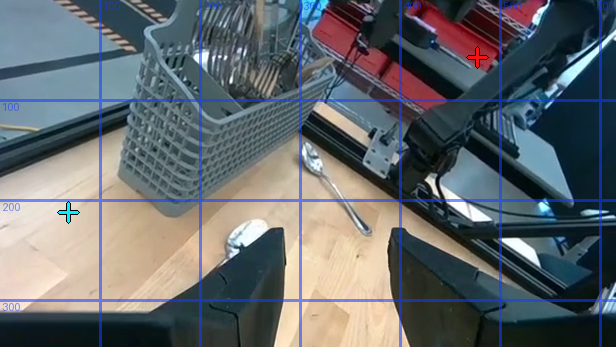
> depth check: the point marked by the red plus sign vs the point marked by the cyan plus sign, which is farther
the point marked by the red plus sign
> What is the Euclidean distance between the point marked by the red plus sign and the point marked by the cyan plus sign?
~251.1 cm
